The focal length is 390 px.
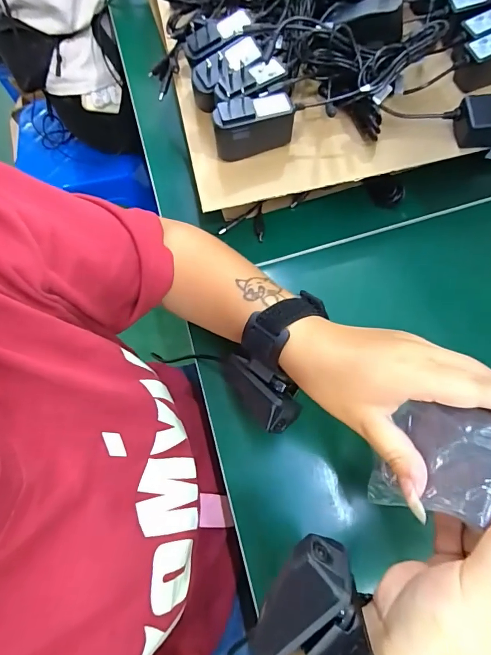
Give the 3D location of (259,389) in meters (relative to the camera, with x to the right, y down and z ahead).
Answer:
(0.010, 0.045, 0.287)

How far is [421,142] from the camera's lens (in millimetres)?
371

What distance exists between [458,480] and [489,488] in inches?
0.62

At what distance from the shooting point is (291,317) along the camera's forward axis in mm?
266

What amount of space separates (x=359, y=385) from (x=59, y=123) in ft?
3.086

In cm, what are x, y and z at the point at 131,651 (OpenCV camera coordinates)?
(-6.6, 18.8, 22.7)

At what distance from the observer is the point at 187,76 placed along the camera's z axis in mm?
442

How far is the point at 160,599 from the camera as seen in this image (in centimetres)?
25.3

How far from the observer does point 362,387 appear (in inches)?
8.89

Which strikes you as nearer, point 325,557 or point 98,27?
point 325,557

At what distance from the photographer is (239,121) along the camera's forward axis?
1.125 feet

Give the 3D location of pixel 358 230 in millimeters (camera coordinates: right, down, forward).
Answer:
(121, -104, 418)

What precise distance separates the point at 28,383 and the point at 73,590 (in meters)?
0.112

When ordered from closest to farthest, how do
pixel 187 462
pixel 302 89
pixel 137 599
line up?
pixel 137 599 < pixel 187 462 < pixel 302 89

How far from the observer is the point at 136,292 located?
0.315 m

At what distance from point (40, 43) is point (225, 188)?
1.920 ft

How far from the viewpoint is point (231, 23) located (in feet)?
1.267

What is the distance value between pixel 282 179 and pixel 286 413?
21.9cm

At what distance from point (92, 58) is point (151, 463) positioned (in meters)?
0.736

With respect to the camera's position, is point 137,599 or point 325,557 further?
point 137,599

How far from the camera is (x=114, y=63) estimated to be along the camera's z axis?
69.8 centimetres

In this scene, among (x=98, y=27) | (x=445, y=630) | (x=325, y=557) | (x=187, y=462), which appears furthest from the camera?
(x=98, y=27)

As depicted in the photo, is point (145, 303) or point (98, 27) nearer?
point (145, 303)
